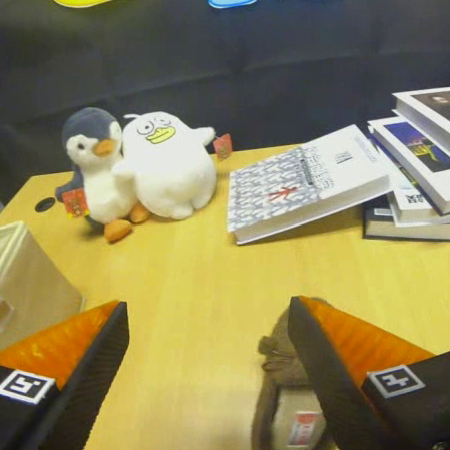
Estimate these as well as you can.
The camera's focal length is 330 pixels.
- Compared to 7 centimetres, is the white plush at (169, 165) wider? Return a boolean.
- true
- Let me check the distance from the penguin plush at (93, 130) to the white plush at (169, 165).
- ~13.5 centimetres
